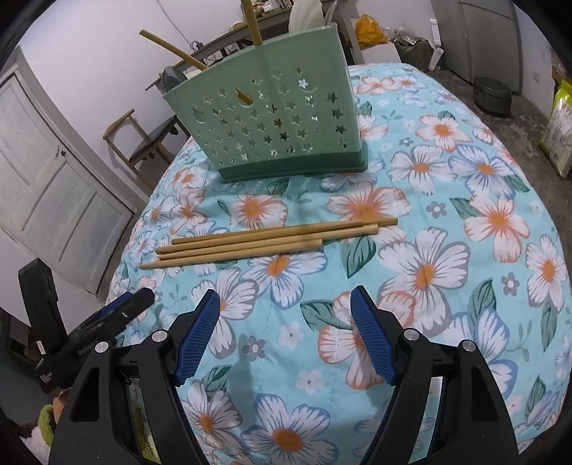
- What is the true 3D distance from the wooden chair at pixel (150,140) to the floral tablecloth at pixel (429,258) in m?
= 1.591
- What is the true 3D distance from pixel (150,323) to the green utensil holder at pixel (275,121) in m?
= 0.241
- What is the true 3D distance from pixel (243,194) to pixel (340,236) in m?
= 0.126
- What is the true 3D distance from pixel (232,364) to pixel (390,230) in m?
= 0.154
